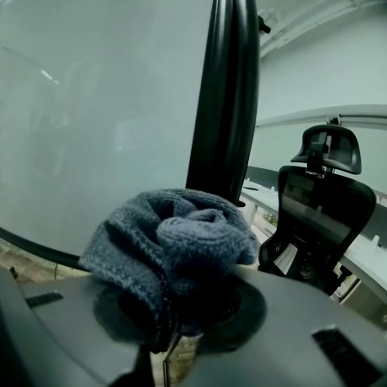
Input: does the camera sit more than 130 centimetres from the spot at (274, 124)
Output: yes
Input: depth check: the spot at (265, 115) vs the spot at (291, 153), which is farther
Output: the spot at (265, 115)
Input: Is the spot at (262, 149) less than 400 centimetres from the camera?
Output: yes
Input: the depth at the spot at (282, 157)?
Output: 157 centimetres
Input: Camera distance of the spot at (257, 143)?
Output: 204 centimetres
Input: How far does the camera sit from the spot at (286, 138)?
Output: 151 centimetres
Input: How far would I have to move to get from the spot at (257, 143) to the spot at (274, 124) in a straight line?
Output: 42 centimetres
